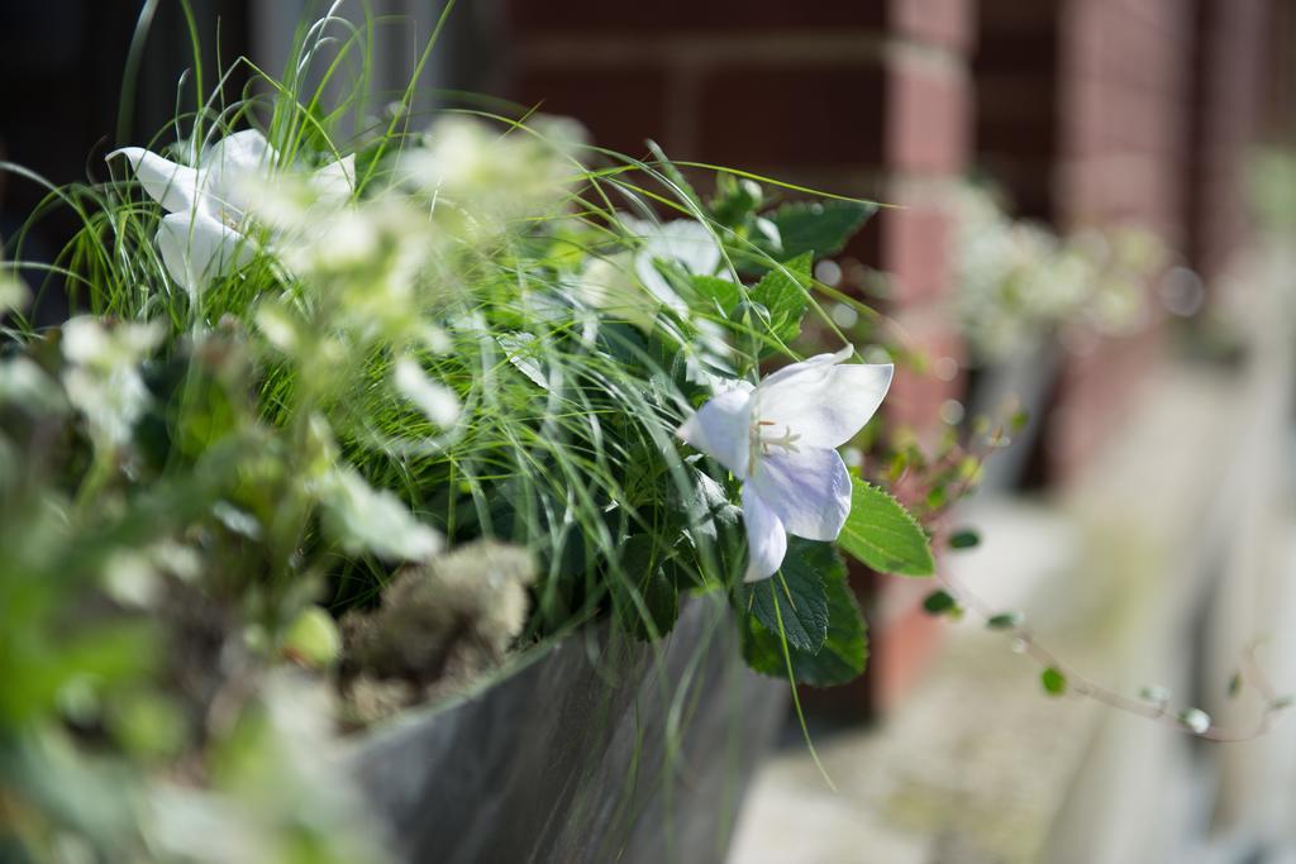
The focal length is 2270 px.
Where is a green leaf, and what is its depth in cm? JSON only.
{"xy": [833, 647], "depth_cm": 75.7}
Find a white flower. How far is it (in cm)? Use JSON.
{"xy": [214, 203], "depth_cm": 72.3}
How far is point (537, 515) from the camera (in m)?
0.683
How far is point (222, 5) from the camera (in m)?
1.361
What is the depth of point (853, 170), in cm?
135.2
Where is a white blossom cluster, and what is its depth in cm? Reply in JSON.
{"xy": [1044, 278], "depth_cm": 191.9}
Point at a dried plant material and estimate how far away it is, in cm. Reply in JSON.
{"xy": [436, 628], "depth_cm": 62.2}
